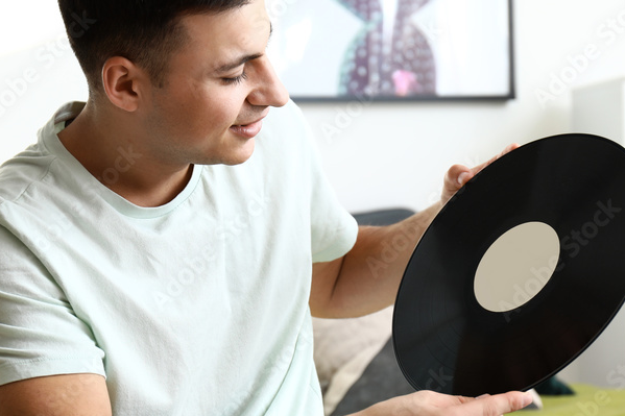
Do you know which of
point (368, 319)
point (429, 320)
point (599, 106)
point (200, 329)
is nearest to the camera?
point (429, 320)

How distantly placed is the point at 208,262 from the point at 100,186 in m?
0.15

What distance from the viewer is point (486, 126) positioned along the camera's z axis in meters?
3.11

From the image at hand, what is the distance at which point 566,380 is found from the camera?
10.5 feet

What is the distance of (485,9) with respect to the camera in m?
3.09

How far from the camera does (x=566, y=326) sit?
947 mm

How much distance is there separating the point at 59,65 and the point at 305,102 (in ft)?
2.26

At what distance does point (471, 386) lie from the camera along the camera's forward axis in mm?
976

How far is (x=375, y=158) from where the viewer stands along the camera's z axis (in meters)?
3.01

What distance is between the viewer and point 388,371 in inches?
90.2

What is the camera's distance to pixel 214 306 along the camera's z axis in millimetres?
1189

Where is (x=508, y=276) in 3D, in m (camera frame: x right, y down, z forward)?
(0.19, 0.07, 1.01)

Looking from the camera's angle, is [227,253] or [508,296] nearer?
[508,296]

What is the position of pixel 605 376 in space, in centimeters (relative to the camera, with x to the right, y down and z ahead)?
(86, 50, 300)

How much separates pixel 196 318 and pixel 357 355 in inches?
47.1

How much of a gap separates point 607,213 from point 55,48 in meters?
2.03

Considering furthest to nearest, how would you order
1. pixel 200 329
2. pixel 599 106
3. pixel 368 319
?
pixel 599 106, pixel 368 319, pixel 200 329

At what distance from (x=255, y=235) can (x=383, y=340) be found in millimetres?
1154

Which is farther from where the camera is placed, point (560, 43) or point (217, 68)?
point (560, 43)

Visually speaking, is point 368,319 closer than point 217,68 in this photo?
No

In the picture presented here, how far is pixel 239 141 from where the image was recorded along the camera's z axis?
117cm

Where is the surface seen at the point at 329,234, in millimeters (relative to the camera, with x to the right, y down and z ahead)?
(22, 35, 1367)

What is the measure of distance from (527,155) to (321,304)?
1.80ft
